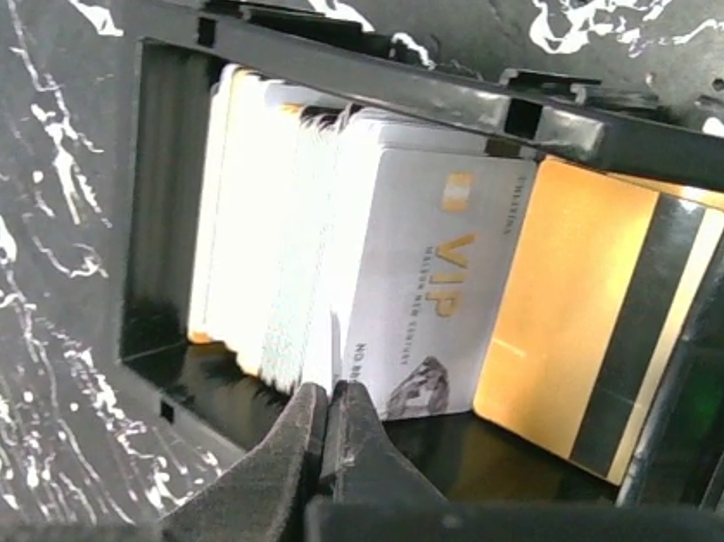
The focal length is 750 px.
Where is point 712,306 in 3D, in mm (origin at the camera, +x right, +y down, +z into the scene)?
(74, 8, 157)

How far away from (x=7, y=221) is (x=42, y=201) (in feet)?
0.131

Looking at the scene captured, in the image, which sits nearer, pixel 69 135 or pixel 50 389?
pixel 69 135

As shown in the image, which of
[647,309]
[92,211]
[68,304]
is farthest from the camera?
[68,304]

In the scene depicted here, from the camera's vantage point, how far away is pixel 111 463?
1.310ft

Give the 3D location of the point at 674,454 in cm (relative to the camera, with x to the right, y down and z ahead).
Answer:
(7.3, 4.3, 17.1)

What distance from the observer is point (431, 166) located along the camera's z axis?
20.2 centimetres

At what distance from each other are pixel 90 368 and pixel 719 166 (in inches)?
13.22

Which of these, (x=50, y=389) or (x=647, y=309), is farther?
(x=50, y=389)

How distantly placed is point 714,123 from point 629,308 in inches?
2.09

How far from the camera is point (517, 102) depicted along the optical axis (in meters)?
0.150

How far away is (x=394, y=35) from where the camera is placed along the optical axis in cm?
24.8

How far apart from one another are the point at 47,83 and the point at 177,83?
0.189 meters

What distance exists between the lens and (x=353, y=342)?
208mm

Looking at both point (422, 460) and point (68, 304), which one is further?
point (68, 304)

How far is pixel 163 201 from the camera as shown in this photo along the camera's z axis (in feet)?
0.756

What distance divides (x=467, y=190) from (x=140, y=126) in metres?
0.095

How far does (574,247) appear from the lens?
21.6cm

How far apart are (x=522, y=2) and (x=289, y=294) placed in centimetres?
10.9

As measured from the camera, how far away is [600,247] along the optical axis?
211 mm

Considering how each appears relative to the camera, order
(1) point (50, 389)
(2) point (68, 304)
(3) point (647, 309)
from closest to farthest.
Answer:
(3) point (647, 309) < (2) point (68, 304) < (1) point (50, 389)

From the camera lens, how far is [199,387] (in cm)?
23.2

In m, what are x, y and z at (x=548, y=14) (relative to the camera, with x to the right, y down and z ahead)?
(0.053, -0.073, 0.217)
